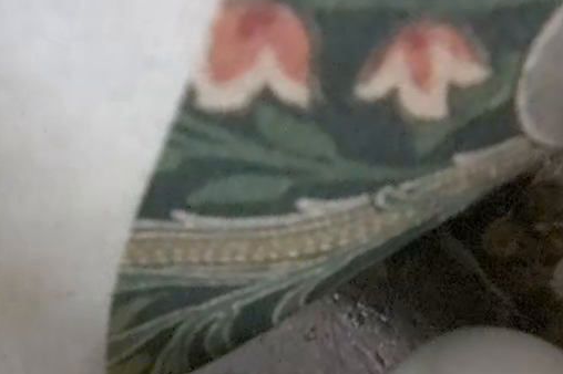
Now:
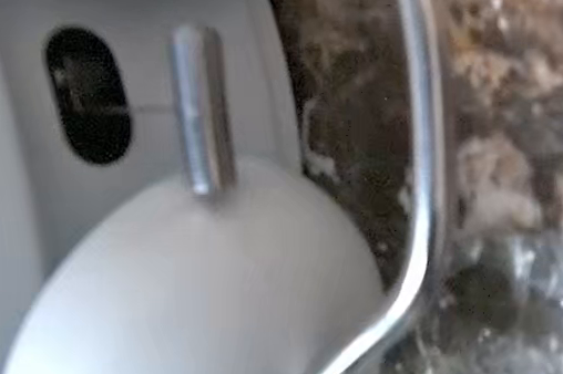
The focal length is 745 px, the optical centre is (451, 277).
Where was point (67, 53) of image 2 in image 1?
moved
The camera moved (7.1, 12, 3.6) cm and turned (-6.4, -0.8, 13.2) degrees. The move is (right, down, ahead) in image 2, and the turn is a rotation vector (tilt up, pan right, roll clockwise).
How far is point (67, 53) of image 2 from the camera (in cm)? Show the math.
Match in image 1: it moved, so can't triangulate
Depth by eye ≈ 8.1 cm
